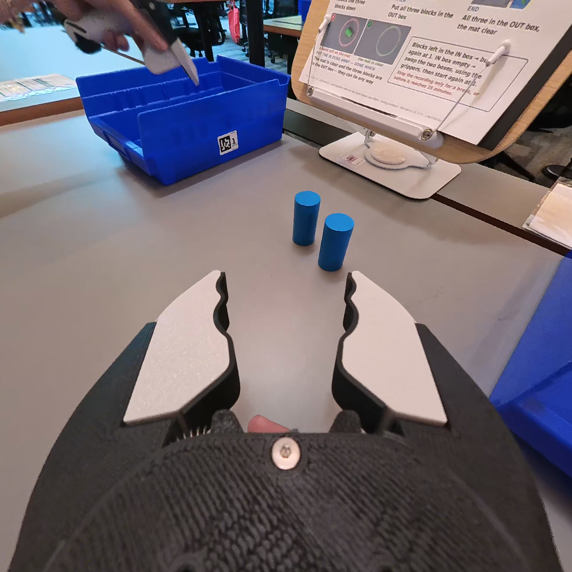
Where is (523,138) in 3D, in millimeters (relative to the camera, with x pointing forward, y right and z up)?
(2268, 2242, 1389)

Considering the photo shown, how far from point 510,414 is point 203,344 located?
0.204 m

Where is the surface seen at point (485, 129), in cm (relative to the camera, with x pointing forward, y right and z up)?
(24.9, 20.6, 16.2)

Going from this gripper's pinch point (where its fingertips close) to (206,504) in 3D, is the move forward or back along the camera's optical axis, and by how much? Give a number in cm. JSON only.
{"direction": "back", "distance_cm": 10.2}

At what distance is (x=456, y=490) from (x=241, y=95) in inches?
18.95

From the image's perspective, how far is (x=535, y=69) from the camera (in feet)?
0.743

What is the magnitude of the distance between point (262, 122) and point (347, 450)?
51.3 centimetres

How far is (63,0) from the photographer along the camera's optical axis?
0.913ft

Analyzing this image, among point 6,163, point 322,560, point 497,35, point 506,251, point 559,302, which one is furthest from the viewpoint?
point 6,163

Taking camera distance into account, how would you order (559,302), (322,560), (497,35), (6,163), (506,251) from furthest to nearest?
(6,163) > (506,251) > (497,35) > (559,302) > (322,560)

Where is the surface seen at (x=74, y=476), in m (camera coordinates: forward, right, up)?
(0.050, -0.044, -0.039)

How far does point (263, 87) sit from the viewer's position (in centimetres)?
39.4

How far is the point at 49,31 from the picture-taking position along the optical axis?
1.091m

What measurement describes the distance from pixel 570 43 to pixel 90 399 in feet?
1.365

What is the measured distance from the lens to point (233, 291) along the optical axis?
0.264m

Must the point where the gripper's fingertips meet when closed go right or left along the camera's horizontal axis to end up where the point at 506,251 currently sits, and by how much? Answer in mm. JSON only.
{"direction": "right", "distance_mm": 286}

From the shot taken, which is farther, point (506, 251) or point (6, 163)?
point (6, 163)

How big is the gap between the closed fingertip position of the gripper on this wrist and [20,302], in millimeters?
296

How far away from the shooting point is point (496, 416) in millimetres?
61

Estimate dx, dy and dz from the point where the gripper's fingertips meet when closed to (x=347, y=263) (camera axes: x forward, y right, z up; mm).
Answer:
(149, 75, 20)

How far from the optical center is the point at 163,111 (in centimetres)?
31.2

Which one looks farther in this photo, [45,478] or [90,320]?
[90,320]

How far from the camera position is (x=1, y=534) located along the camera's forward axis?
5.82 inches

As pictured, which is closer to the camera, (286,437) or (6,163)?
(286,437)

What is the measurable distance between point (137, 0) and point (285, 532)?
50.3 centimetres

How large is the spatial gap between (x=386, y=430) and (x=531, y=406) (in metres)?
0.160

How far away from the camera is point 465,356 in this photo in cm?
22.5
